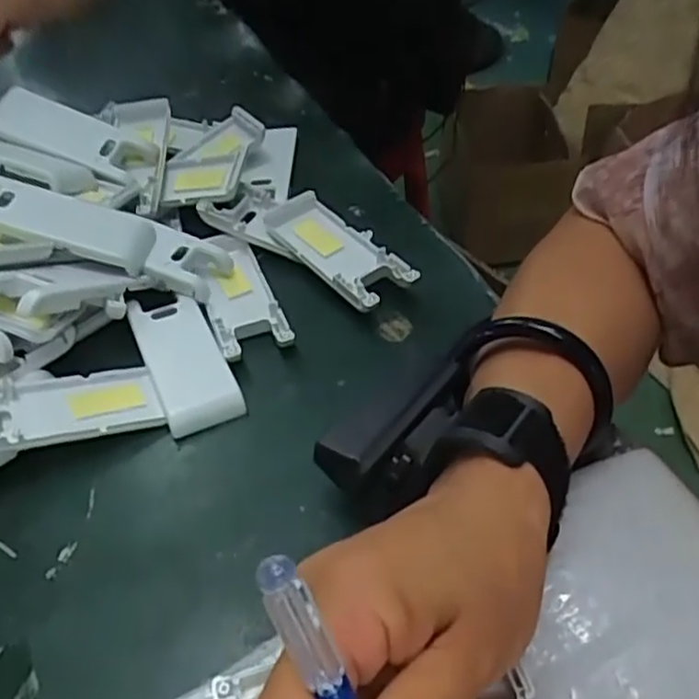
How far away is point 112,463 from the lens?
1.097 feet

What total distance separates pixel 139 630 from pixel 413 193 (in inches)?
41.67

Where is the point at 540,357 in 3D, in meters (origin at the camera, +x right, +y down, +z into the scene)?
(0.081, 0.003, 0.294)

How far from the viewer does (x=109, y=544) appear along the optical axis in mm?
309

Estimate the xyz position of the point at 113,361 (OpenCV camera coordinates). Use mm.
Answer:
(-124, 7, 366)

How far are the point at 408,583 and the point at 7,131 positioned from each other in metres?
0.393

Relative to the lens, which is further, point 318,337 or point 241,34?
point 241,34

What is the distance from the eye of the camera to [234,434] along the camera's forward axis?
0.350 meters

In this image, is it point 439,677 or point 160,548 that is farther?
point 160,548

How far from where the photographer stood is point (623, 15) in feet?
5.609

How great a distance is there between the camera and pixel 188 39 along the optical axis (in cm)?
61.2

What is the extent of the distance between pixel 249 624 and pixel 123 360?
0.520ft

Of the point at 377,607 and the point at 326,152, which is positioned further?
the point at 326,152

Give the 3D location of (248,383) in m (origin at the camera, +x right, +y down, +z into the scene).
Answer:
(-0.053, 0.018, 0.367)

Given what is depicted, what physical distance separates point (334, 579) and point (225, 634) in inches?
4.27

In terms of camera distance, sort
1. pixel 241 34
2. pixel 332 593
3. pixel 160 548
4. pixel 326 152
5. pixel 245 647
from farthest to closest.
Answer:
pixel 241 34
pixel 326 152
pixel 160 548
pixel 245 647
pixel 332 593

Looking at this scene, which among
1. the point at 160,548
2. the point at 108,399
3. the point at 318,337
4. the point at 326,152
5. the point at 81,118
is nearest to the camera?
the point at 160,548

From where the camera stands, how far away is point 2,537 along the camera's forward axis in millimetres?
308

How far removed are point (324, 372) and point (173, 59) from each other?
16.05 inches

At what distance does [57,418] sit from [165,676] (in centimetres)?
13.4

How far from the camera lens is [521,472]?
0.247 metres

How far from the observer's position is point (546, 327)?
0.294 metres

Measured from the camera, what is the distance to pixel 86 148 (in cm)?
43.9
